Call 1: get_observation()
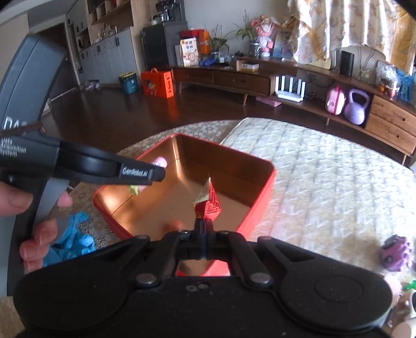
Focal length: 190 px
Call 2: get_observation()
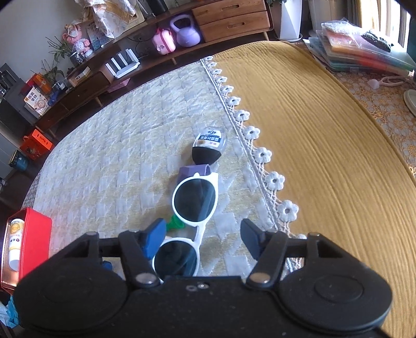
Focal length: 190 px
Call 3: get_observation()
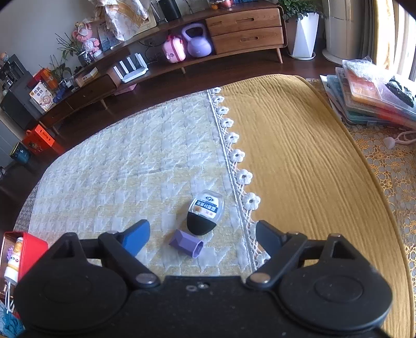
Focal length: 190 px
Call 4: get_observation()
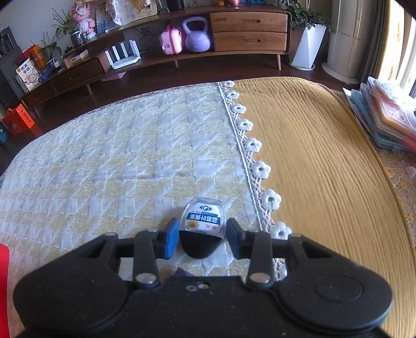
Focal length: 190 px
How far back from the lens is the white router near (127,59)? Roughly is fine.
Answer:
1231 millimeters
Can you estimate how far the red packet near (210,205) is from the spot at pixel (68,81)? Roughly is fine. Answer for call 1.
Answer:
5186 millimeters
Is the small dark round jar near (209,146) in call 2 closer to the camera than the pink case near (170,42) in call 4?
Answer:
yes
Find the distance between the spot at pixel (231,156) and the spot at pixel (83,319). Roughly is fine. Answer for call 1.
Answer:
270 millimeters
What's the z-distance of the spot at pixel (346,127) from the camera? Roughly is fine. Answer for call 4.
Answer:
212 millimeters
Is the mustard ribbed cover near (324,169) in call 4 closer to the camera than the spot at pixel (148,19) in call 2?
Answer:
yes
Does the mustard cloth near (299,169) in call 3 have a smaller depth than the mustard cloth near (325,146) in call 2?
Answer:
no
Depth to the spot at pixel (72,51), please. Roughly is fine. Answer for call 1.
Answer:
3127 millimeters
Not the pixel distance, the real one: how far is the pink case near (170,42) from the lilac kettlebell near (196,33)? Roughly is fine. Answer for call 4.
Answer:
181 millimeters
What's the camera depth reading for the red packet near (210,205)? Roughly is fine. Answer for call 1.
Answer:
140 millimeters
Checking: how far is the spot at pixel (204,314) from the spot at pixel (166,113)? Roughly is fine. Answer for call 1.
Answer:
1854 millimeters
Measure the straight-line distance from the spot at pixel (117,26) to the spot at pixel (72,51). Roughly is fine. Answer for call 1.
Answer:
2020 millimeters
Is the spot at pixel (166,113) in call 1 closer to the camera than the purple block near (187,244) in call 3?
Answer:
no
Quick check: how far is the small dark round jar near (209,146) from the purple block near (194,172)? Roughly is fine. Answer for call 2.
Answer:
36 millimeters
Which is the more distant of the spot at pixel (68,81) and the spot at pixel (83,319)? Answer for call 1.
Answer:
the spot at pixel (68,81)
